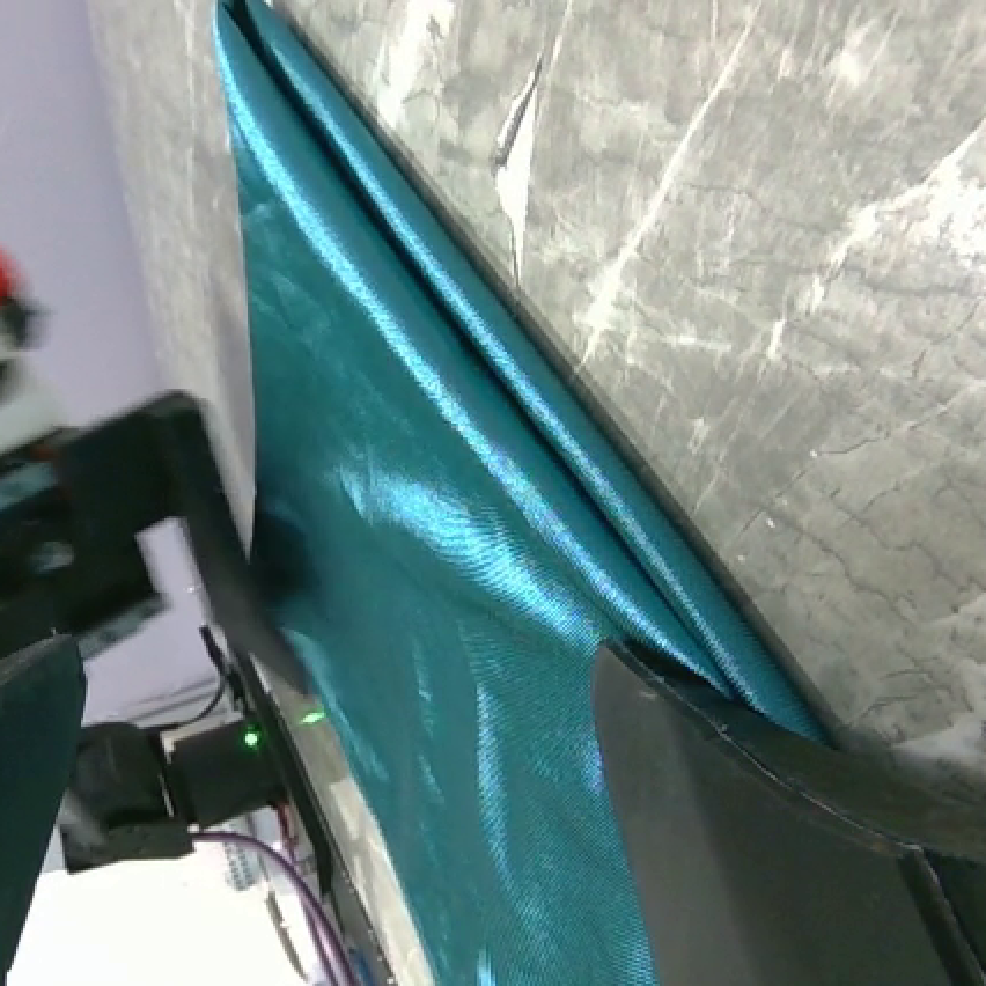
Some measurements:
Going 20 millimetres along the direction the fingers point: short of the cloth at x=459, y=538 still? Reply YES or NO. YES
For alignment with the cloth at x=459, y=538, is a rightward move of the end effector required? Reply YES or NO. YES
